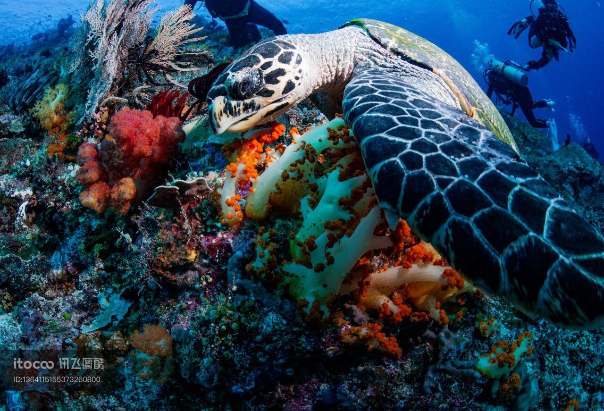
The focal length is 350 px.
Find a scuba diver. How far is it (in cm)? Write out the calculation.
Position in the image: (515, 92)
Edges: (489, 67), (551, 126)
Size in pixels = √((551 - 489)² + (126 - 67)²) = 86 px
Physical size ≈ 110.0 cm
Distance = focal length × physical size / size in pixels = 350 × 110.0 / 86 = 447.7 cm
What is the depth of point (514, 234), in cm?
68.6
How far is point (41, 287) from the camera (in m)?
1.28
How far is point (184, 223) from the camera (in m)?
1.08
